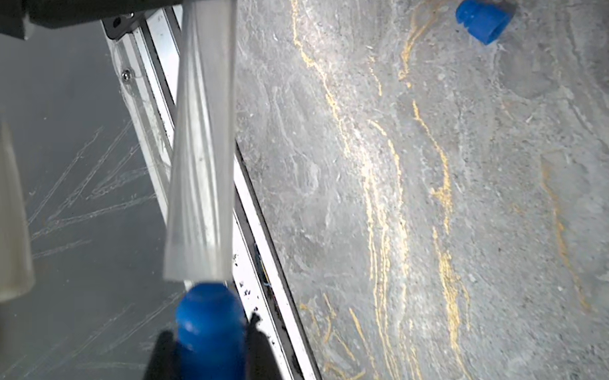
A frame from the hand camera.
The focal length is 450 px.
[INFO] range to the spot at pixel 595,95: 0.218 metres
[INFO] Euclidean the spot at pixel 539,169–the spot at pixel 131,340: 0.335 metres
[INFO] the spot at pixel 131,340 depth: 0.396 metres
[INFO] closer one (the spot at pixel 539,169, the spot at pixel 407,280): the spot at pixel 539,169
